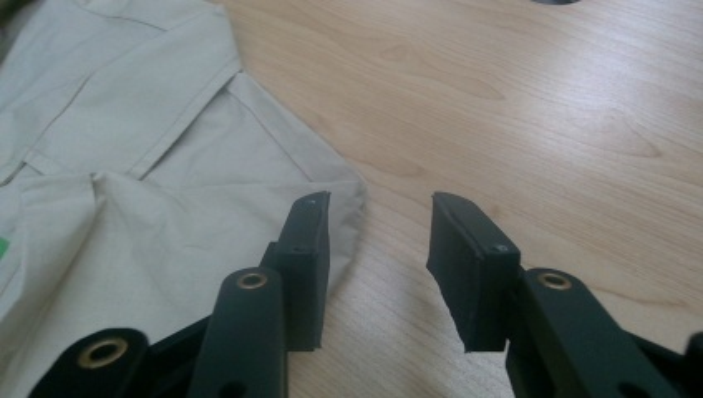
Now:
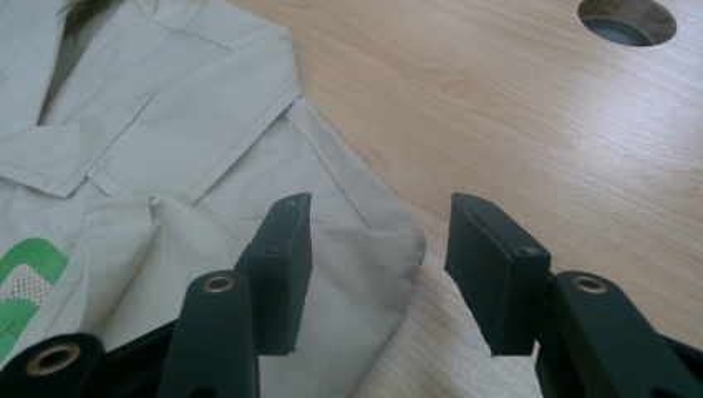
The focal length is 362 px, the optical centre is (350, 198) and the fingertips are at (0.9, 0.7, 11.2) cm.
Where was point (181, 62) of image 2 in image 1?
[117, 46]
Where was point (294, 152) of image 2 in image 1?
[238, 122]
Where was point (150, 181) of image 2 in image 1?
[91, 160]
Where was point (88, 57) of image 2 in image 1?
[19, 48]
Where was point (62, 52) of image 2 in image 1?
out of view
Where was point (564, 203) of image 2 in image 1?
[497, 147]
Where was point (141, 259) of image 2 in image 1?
[86, 234]
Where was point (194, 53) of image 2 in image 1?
[129, 36]
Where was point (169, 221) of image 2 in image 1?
[114, 195]
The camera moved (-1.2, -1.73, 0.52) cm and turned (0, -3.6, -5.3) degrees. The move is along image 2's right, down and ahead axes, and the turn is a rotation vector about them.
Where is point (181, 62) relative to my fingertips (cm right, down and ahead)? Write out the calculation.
Same point in image 1: (117, 46)
Lens distortion: small
With the camera's turn undone = (117, 46) rotated by (0, 3.6, 5.3) degrees = (162, 32)
Parallax in y = 32 − 62 = -30 px
Pixels from centre = 32 − 198 = -166 px
Depth = (focal length × move down − pixels from centre × move ahead) / parallax = (362 × (-1.73) − (-166) × 0.52) / (-30) = (-626.26 − (-86.32)) / (-30) = -539.94 / (-30) = 18.0 cm
Right of the camera ≈ -8.5 cm
Down from the camera ≈ -6.9 cm
From the fingertips = (right, down, depth) − fingertips = (-8.5, -6.9, 18.0) − (0.9, 0.7, 11.2) = (-9.4, -7.6, 6.8) cm
Is that point where the fingertips would close? no
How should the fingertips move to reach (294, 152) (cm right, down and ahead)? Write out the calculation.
Same point in image 1: (238, 122)
Lens distortion: small
With the camera's turn undone = (238, 122) rotated by (0, 3.6, 5.3) degrees = (270, 114)
Parallax in y = 114 − 152 = -38 px
Pixels from centre = 114 − 198 = -84 px
Depth = (focal length × move down − pixels from centre × move ahead) / parallax = (362 × (-1.73) − (-84) × 0.52) / (-38) = (-626.26 − (-43.68)) / (-38) = -582.58 / (-38) = 15.3 cm
Right of the camera = (x − centre x) × depth / focal length = (294 − 350) × 15.3 / 362 = -2.4 cm
Down from the camera = (y − centre y) × depth / focal length = (152 − 198) × 15.3 / 362 = -1.9 cm
From the fingertips = (right, down, depth) − fingertips = (-2.4, -1.9, 15.3) − (0.9, 0.7, 11.2) = (-3.3, -2.6, 4.1) cm
Is that point where the fingertips would close? no
